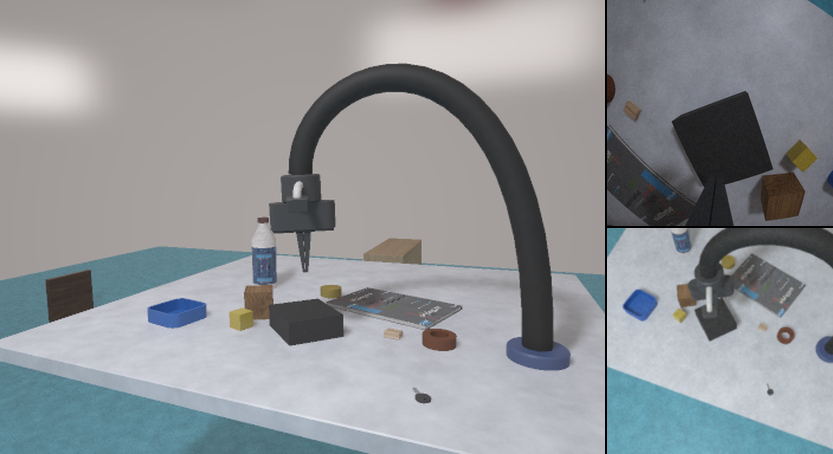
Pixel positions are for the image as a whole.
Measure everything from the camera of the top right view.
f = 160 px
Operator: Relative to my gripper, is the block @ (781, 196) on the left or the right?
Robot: right
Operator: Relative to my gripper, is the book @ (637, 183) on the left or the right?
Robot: left
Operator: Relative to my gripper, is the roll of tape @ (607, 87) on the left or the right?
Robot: left
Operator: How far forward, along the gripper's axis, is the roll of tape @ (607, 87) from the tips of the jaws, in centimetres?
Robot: 10.3cm
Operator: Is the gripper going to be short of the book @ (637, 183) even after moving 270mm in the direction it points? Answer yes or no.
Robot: no
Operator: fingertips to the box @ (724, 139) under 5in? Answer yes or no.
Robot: yes
